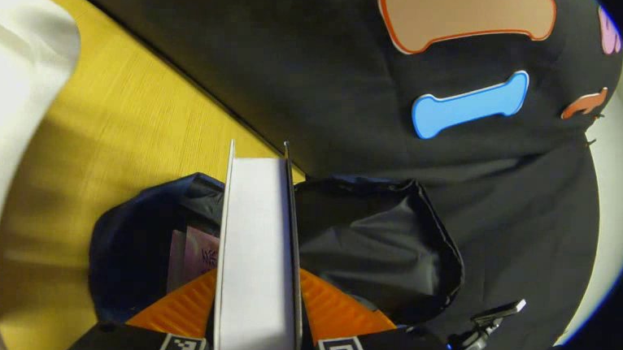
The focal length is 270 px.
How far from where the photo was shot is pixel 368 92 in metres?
0.410

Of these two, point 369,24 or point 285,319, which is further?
point 369,24

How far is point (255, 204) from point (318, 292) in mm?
62

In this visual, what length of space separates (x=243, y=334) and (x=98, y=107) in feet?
1.012

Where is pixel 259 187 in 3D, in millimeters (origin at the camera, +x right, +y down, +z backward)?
(-29, 8, -143)

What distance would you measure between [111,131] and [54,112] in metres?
0.081

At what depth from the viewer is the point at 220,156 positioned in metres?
0.408

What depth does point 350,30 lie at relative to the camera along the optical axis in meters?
0.284

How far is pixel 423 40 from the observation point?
29.5 centimetres

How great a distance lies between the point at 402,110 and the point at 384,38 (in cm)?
18.7

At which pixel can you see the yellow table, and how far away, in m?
[117, 126], 0.245 m

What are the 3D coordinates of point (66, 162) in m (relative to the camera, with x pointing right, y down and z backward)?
(-0.253, -0.011, -0.182)

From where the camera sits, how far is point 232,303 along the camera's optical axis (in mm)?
96

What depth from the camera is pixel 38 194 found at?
14.4cm

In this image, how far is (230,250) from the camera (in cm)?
11.4

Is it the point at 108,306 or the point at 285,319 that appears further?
the point at 108,306

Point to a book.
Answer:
(257,256)

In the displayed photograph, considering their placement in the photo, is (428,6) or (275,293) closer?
(275,293)

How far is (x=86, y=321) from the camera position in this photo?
147 mm
